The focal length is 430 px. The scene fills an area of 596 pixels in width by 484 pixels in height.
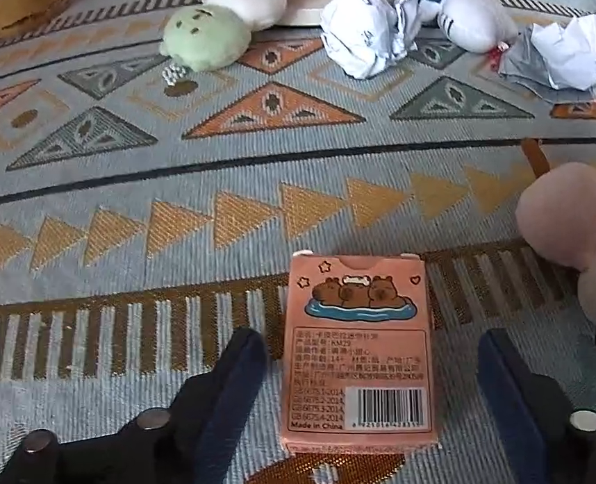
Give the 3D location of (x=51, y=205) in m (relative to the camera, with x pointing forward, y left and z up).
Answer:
(0.168, 0.112, 0.015)

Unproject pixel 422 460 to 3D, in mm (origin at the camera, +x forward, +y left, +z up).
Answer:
(109, -34, -64)

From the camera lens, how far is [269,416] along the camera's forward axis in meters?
0.119

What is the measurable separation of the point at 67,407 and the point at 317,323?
0.289ft

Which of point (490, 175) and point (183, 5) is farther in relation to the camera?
point (183, 5)

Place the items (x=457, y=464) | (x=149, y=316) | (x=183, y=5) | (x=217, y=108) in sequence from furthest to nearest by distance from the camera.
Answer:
1. (x=183, y=5)
2. (x=217, y=108)
3. (x=149, y=316)
4. (x=457, y=464)

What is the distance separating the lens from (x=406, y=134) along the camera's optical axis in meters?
0.193

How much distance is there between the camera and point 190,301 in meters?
0.142

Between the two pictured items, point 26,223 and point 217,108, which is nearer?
point 26,223

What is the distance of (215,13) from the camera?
20.7cm

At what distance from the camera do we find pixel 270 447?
11.3 centimetres

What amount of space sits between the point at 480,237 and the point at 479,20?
0.153m

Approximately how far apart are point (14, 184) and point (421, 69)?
0.232 metres

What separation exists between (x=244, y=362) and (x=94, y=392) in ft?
0.195

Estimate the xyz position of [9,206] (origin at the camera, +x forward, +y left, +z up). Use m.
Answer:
(0.168, 0.138, 0.015)

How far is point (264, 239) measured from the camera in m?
0.157

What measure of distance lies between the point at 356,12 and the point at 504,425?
194 mm

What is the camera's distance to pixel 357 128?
0.641ft

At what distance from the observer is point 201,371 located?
0.127m

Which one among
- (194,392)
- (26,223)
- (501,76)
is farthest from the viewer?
(501,76)

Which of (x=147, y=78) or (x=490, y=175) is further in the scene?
(x=147, y=78)

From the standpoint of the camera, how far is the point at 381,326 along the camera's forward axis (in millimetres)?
112

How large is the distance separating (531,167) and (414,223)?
0.246 ft
